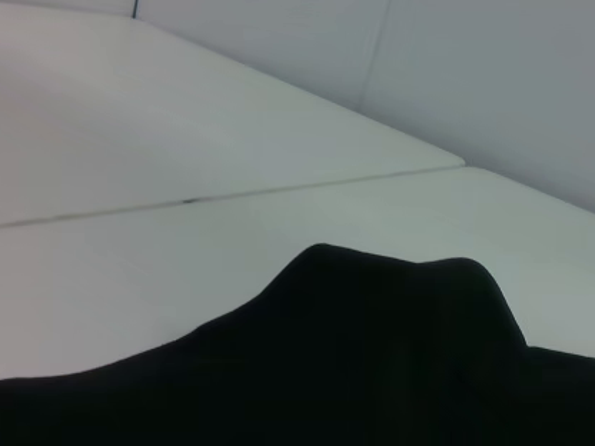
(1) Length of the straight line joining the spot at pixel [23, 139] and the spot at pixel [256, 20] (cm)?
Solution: Approx. 54.5 cm.
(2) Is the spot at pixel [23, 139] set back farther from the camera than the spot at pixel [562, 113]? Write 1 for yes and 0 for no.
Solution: 0
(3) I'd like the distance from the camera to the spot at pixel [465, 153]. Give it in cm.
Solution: Approx. 100.3 cm.
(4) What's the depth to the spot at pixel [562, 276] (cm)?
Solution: Approx. 68.7 cm.
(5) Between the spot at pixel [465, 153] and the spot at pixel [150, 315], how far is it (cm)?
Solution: Approx. 63.0 cm.
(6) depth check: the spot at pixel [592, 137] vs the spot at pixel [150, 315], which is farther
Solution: The spot at pixel [592, 137].
